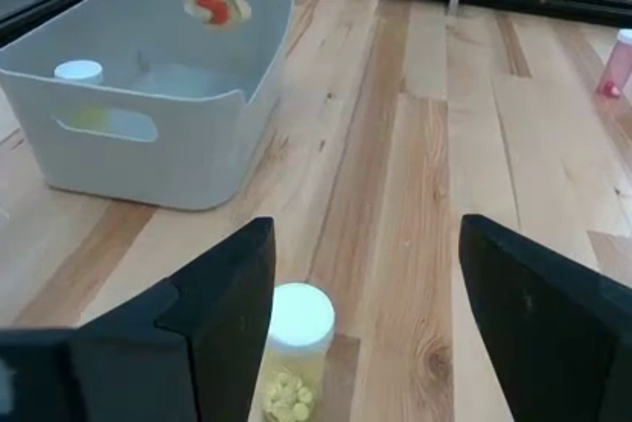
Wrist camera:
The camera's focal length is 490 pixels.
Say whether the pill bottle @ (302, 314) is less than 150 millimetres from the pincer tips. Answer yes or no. yes
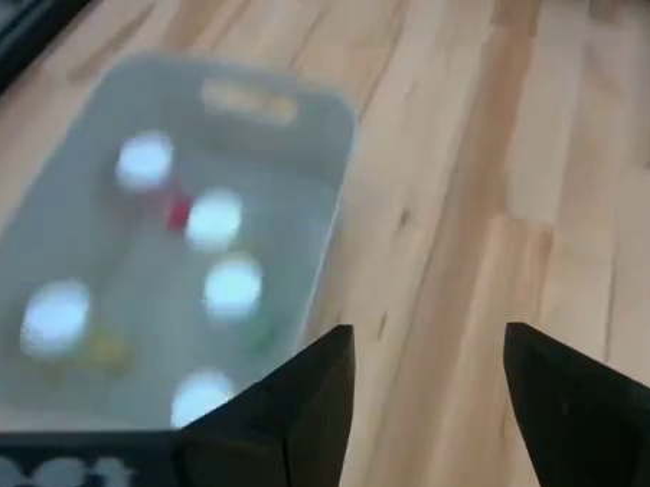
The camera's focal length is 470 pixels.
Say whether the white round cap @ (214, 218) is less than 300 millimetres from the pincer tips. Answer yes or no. yes
